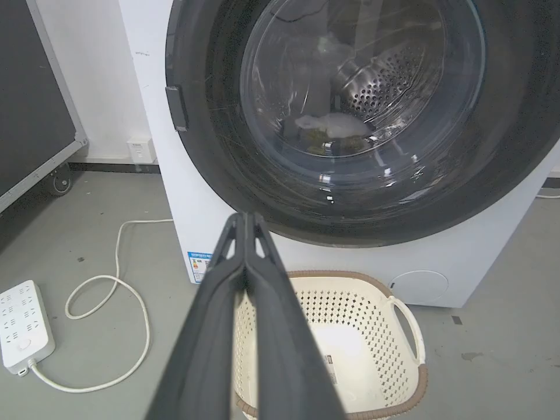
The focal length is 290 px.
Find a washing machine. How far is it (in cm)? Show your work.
Position in the image: (361, 118)
Edges: (156, 153), (559, 153)
Apparent size = 559 - 156 = 403 px
True size: about 59.8 cm
Depth = focal length * true size / apparent size = 290 * 59.8 / 403 = 43.0 cm
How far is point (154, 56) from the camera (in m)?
0.387
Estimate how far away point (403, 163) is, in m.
0.440
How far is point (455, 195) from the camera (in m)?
0.386
